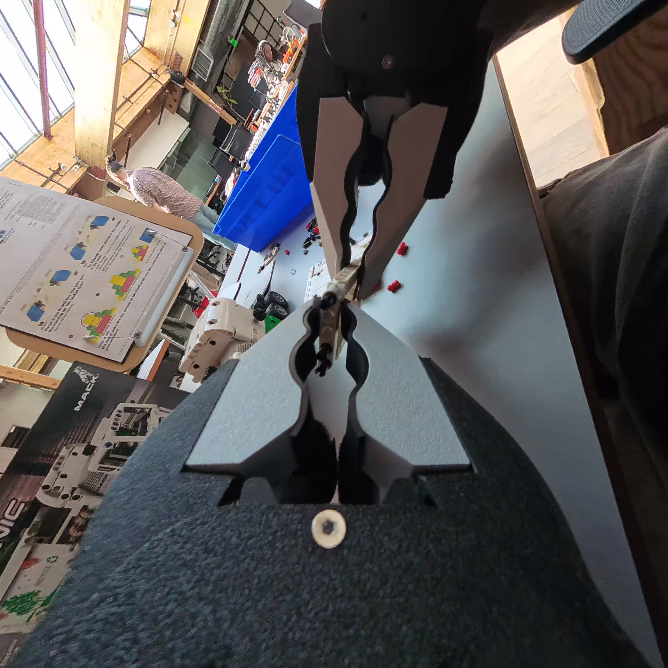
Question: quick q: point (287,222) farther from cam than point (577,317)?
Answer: Yep

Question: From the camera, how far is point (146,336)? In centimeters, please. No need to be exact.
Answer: 51

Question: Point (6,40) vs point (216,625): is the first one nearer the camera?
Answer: Nope

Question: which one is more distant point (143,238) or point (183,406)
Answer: point (143,238)

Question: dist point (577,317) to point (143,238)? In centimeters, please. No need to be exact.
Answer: 72

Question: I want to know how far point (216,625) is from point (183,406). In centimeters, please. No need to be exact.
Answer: 5

